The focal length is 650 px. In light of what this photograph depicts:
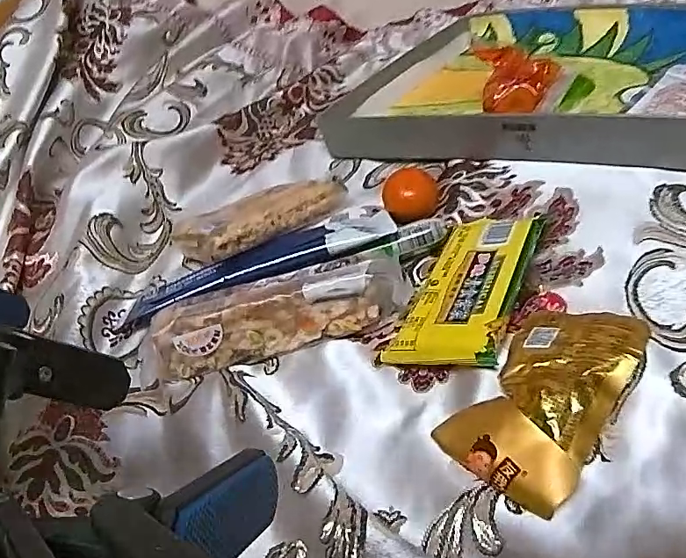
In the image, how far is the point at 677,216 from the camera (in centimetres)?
32.2

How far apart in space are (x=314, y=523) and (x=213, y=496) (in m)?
0.14

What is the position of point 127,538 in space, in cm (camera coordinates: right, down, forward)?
(-3.0, 3.3, 7.9)

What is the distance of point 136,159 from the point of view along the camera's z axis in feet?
1.73

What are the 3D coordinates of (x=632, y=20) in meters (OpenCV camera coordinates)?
(0.258, -0.244, 0.533)

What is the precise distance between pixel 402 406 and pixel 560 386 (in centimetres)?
7.4

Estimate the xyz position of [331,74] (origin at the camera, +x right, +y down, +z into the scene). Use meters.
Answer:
(-0.017, -0.208, 0.651)

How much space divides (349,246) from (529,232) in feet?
0.33

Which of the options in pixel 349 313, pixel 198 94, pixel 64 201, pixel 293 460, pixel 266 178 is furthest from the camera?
pixel 198 94

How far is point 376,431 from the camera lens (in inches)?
11.02

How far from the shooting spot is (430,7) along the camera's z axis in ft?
2.33

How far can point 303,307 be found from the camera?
0.34 meters

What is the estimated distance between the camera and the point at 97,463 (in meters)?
0.30

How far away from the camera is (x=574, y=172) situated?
0.38 metres

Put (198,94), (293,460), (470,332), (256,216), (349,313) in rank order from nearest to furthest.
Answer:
(293,460) → (470,332) → (349,313) → (256,216) → (198,94)

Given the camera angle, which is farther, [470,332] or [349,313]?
[349,313]

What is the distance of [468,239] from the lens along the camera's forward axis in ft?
1.15

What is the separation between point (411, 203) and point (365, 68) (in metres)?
0.32

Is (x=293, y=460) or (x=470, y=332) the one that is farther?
(x=470, y=332)

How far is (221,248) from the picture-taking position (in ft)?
1.27

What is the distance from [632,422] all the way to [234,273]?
0.774 feet

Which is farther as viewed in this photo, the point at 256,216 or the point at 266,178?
the point at 266,178

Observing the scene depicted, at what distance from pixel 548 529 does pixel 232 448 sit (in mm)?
142
